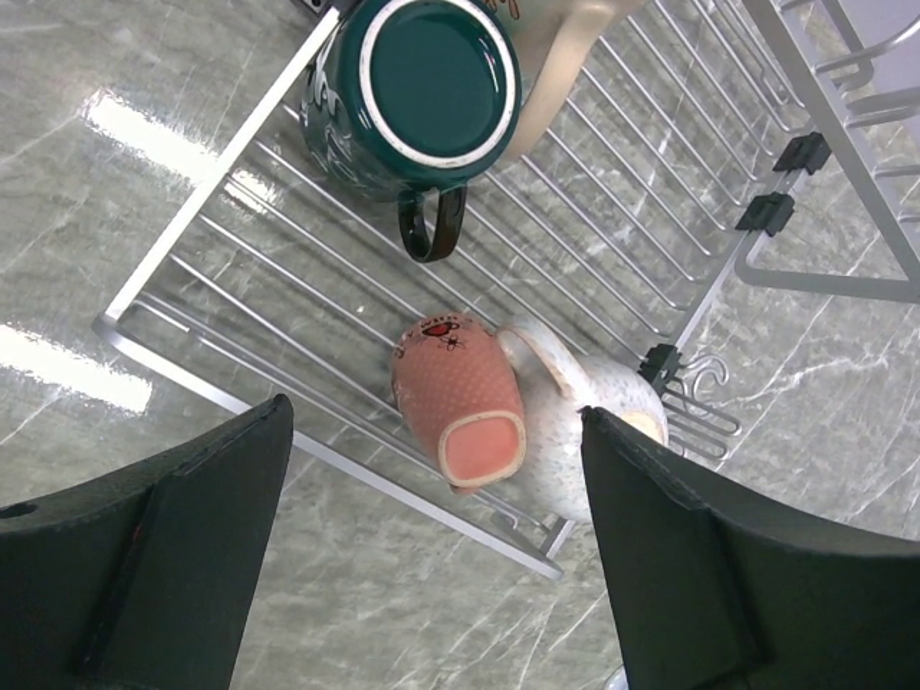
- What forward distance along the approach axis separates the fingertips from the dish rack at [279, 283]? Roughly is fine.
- 0.17 m
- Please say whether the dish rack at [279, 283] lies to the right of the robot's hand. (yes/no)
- no
